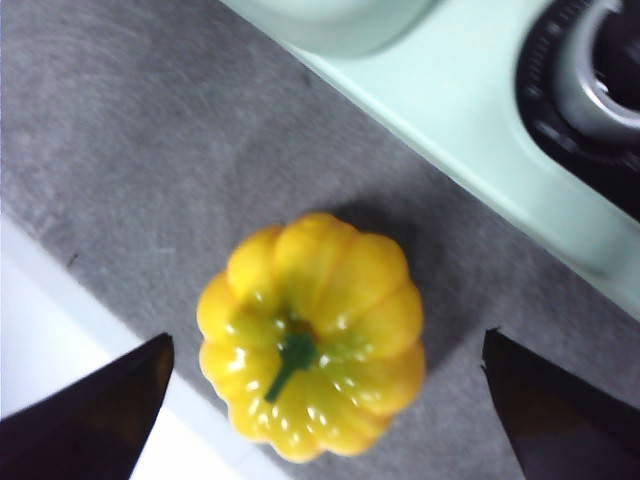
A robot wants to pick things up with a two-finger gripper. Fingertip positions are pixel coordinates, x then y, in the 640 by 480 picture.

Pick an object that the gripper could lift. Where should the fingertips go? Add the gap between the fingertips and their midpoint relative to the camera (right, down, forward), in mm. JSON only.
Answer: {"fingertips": [[239, 241], [407, 413]], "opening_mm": 90, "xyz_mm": [-3, 32, 170]}

